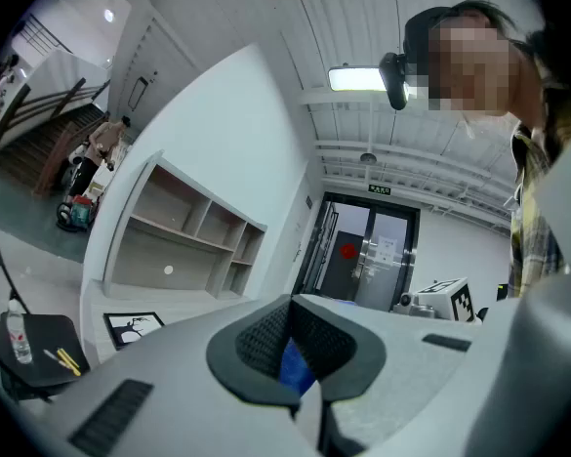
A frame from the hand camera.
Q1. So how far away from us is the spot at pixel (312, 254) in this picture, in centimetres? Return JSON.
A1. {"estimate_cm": 284.3}

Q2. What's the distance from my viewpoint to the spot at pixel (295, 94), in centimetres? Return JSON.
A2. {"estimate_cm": 125.5}

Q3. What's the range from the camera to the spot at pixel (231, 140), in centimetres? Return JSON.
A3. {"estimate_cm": 84.0}

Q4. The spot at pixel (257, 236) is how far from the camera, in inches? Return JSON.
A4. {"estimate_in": 47.0}

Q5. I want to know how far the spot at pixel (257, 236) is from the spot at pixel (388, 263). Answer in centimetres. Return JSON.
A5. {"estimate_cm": 245.1}

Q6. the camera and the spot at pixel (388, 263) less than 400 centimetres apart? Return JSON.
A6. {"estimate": true}

